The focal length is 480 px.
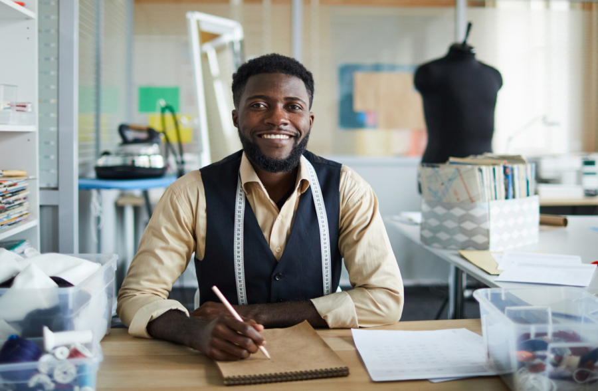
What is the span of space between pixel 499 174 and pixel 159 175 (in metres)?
1.91

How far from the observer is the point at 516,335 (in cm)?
78

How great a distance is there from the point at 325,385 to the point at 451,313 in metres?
1.41

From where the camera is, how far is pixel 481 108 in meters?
2.52

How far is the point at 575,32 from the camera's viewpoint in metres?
4.09

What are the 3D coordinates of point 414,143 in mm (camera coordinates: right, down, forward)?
(981, -444, 4059)

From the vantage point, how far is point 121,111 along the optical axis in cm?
373

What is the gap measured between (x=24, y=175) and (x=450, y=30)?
11.4 feet

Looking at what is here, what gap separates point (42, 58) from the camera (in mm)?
2043

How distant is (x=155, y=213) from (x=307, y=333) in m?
0.58

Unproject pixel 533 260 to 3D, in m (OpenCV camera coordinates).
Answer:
(0.78, 0.22, 1.60)

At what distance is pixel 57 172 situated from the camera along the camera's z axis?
2.09m

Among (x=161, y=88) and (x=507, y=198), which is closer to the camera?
(x=507, y=198)

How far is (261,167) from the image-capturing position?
1404 millimetres

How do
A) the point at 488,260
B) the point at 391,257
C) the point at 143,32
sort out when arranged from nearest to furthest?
the point at 391,257, the point at 488,260, the point at 143,32

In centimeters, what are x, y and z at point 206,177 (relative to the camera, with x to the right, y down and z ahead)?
(-27, -5, 138)

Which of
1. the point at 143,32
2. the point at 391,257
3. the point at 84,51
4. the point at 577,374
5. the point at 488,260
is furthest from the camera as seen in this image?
the point at 143,32

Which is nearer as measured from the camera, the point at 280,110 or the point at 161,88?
the point at 280,110

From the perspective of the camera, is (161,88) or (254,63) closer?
(254,63)

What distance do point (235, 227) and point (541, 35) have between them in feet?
12.5

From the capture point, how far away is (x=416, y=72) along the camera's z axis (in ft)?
8.61

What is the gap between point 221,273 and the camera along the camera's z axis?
4.41 feet

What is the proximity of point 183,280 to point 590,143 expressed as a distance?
3.64 meters
